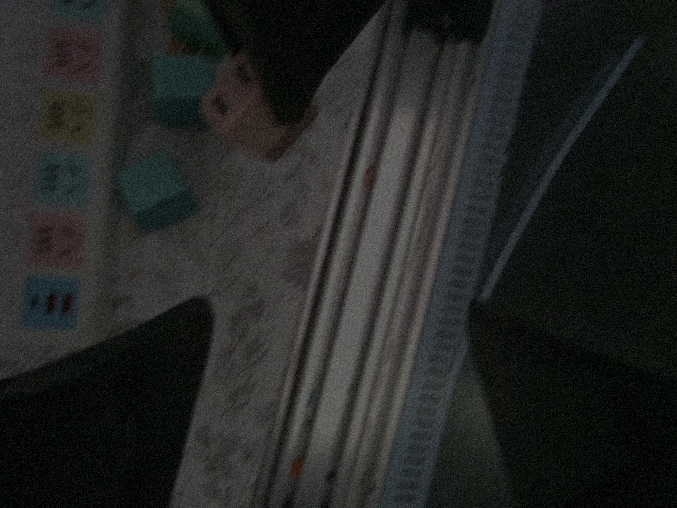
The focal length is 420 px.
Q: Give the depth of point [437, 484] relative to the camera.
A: About 35.3 cm
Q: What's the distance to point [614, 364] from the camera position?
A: About 8.7 cm
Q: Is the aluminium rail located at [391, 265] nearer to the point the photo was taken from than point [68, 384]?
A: No
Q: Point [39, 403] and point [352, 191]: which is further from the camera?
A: Point [352, 191]
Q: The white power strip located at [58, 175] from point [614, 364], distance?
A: About 31.9 cm
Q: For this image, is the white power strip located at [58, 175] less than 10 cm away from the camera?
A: No
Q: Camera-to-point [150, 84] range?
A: About 31.3 cm
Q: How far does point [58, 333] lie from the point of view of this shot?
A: About 27.7 cm
